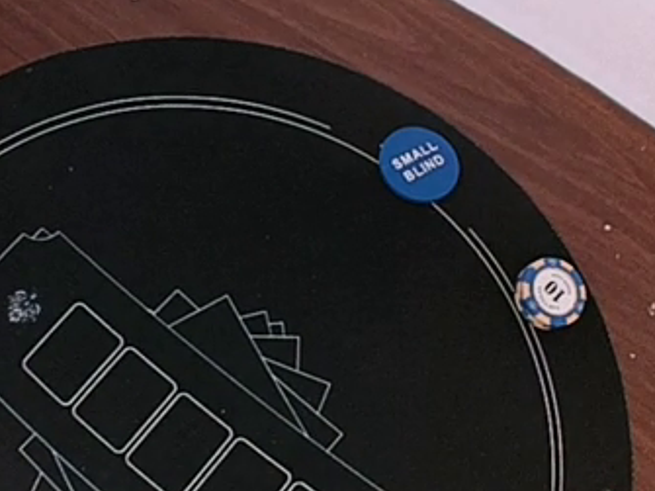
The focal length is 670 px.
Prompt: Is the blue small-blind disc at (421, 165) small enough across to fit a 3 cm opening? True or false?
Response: False.

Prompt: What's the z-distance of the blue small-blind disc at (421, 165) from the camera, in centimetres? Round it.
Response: 38 cm.

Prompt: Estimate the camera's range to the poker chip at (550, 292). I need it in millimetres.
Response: 347 mm.

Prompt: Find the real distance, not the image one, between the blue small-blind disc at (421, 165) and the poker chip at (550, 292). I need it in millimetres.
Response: 104 mm.

